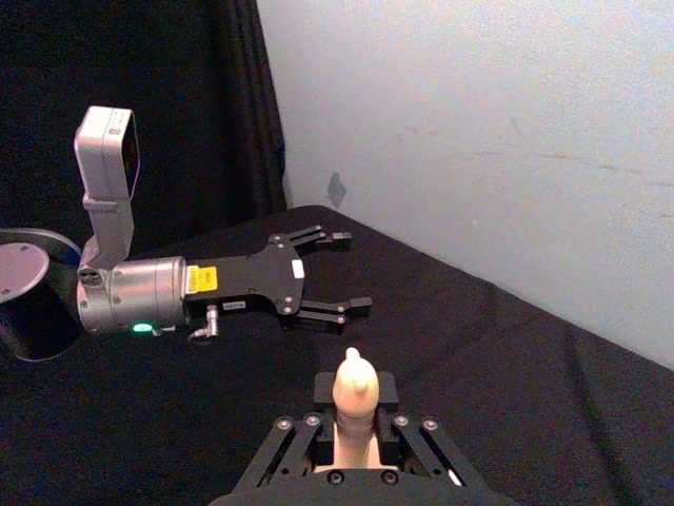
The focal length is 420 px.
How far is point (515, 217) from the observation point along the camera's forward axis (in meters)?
0.48

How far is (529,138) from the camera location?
1.431ft

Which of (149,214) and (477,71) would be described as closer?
(477,71)

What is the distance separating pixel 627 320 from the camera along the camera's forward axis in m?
0.41

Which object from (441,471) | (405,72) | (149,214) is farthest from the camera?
(149,214)

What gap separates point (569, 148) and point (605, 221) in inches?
3.13

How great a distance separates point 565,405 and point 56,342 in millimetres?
418

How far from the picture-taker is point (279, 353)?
0.45 metres

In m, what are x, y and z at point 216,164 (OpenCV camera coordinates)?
(-0.265, -0.199, 0.930)

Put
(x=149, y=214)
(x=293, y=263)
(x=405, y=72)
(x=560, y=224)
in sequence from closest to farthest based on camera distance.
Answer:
(x=293, y=263), (x=560, y=224), (x=405, y=72), (x=149, y=214)

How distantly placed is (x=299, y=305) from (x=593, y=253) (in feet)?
1.01

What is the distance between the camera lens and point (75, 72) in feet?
2.42

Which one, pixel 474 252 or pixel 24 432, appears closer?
pixel 24 432

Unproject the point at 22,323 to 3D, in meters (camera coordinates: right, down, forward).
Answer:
(-0.221, 0.049, 0.291)

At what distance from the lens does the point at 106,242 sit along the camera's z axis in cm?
27.3

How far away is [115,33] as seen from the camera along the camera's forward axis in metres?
0.75

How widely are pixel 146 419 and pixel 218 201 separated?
25.57 inches

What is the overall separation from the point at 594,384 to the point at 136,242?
85.1cm

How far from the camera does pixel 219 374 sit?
1.402ft

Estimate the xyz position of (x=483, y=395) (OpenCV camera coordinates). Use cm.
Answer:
(13.5, 12.9, 37.3)

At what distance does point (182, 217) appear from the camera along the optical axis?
3.042 ft

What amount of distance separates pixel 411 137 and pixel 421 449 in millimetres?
522

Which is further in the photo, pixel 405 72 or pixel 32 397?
pixel 405 72
